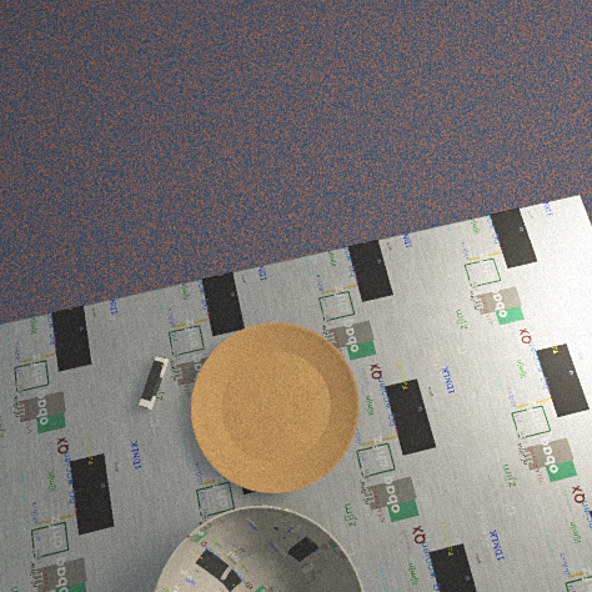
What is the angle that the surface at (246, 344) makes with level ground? 21 degrees
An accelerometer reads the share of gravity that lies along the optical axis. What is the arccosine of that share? 15 degrees
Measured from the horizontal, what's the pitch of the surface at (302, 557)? 48 degrees
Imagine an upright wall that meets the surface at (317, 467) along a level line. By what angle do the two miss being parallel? 67 degrees
